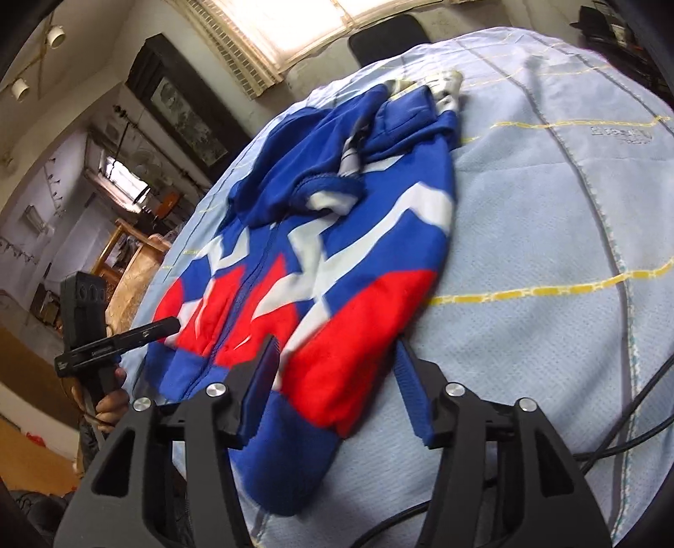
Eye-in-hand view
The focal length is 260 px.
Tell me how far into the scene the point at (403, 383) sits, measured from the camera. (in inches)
3.8 inches
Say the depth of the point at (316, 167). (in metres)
0.216 metres
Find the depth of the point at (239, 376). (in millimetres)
86 millimetres
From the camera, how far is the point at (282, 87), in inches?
53.9 inches
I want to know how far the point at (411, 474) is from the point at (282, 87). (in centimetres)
189.4 centimetres
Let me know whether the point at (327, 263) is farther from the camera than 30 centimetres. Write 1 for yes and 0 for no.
0
